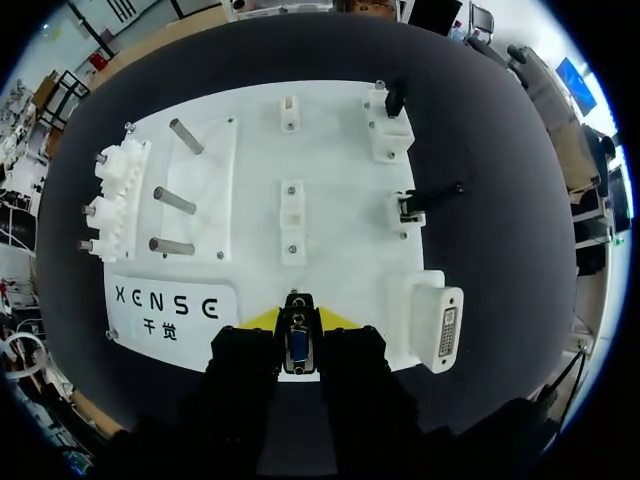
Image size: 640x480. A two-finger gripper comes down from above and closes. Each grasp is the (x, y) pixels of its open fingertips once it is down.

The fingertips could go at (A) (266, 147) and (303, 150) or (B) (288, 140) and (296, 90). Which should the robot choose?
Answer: B

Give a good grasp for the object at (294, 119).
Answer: [[269, 115], [311, 112]]

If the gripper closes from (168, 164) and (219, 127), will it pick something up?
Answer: Yes

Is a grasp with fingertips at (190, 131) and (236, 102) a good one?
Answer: No

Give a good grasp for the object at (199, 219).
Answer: [[154, 159], [243, 111]]

